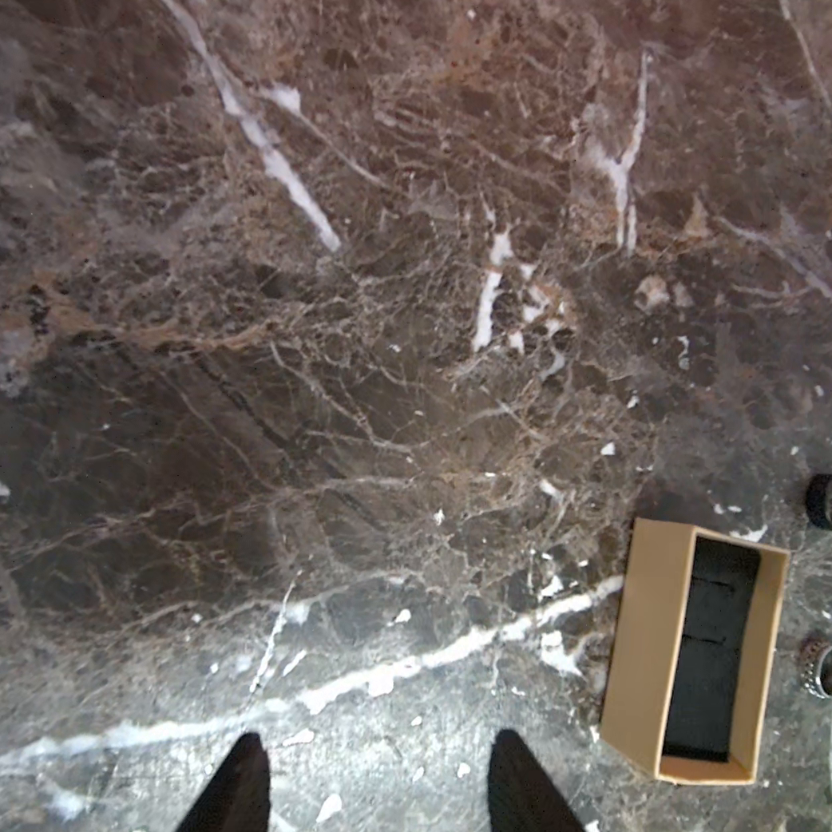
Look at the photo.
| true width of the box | 5 centimetres |
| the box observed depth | 19 centimetres |
